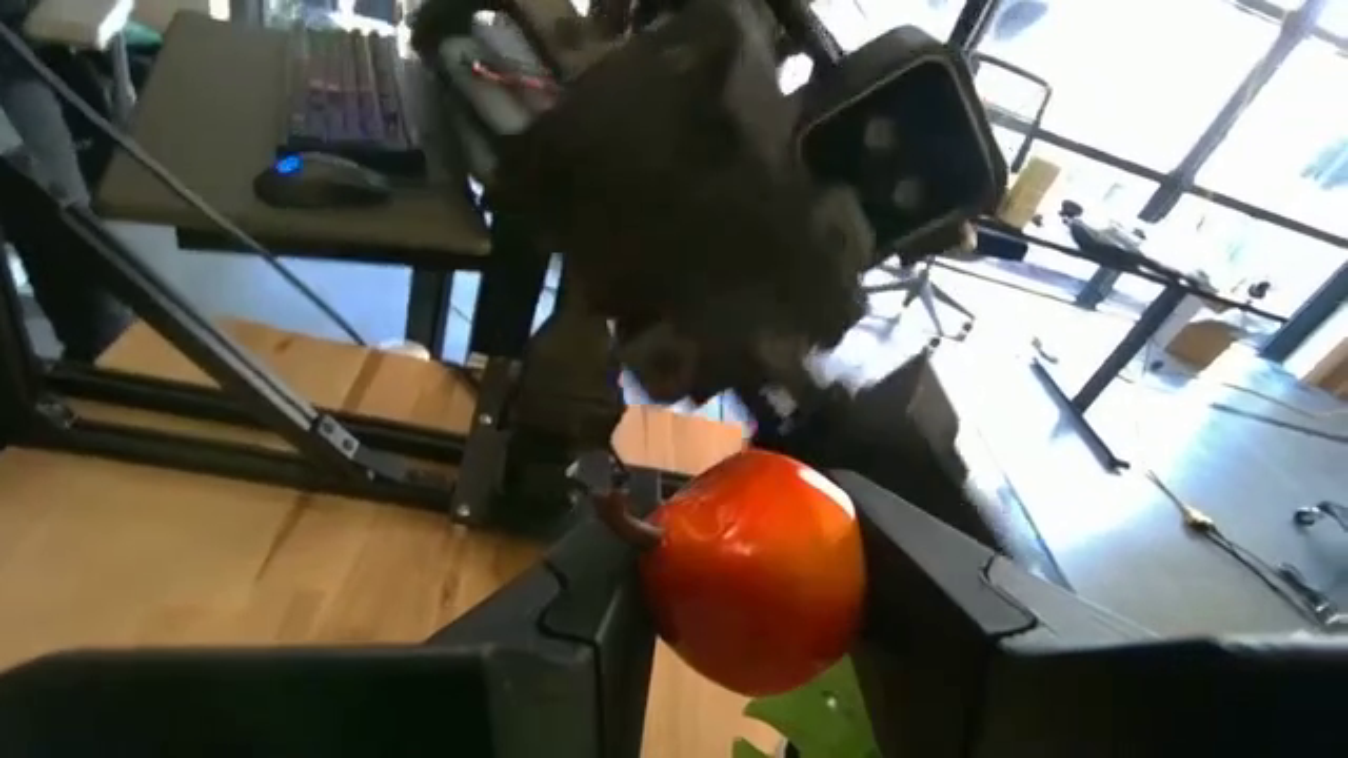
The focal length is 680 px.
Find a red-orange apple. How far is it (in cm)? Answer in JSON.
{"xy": [752, 569], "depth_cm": 7.5}
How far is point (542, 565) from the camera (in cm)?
7.2
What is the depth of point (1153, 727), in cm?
4.1
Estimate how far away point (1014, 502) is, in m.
2.326
